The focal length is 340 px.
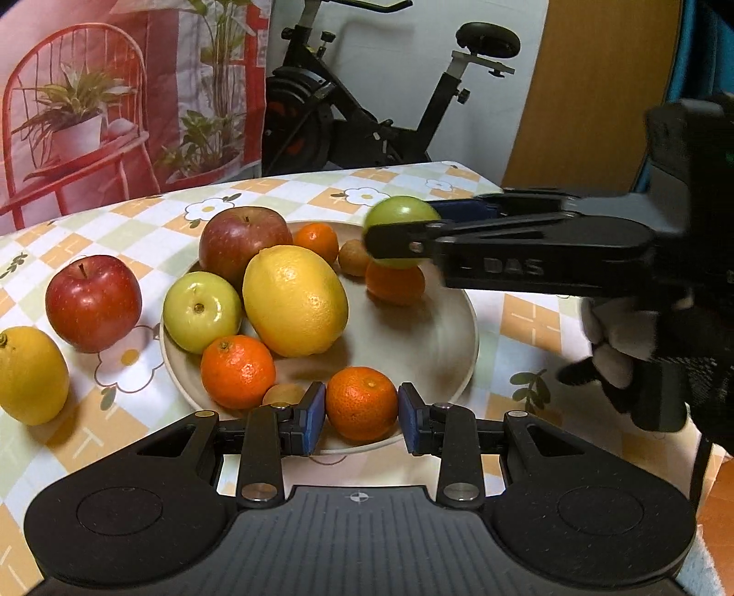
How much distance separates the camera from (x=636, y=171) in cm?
54.4

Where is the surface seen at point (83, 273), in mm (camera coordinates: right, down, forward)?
(-169, -23, 159)

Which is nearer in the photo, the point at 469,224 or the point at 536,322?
the point at 469,224

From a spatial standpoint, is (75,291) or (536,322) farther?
(536,322)

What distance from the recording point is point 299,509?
0.187ft

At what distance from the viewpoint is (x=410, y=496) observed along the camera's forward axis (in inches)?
2.39

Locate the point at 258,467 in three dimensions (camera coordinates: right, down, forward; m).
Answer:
(-0.023, 0.036, 0.070)

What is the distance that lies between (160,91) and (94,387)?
0.89 m

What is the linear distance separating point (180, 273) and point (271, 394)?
0.16m

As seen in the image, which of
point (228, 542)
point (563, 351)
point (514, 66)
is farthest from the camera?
point (514, 66)

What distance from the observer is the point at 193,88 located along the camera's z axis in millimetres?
761

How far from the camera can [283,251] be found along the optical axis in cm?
17.8

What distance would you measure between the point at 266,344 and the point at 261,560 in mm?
140

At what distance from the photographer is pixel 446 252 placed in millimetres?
128

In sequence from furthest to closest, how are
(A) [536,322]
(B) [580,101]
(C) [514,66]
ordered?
(C) [514,66] > (B) [580,101] > (A) [536,322]

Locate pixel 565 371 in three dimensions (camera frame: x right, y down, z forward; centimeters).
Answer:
(13.6, 4.0, 19.6)

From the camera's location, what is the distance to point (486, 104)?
42.68 inches

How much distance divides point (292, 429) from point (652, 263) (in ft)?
0.44

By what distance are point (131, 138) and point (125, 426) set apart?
85.5 cm

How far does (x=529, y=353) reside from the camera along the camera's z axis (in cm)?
22.9

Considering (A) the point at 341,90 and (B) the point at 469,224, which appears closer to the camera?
(B) the point at 469,224

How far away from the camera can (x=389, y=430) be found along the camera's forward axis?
15.4cm

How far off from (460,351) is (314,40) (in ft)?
4.27
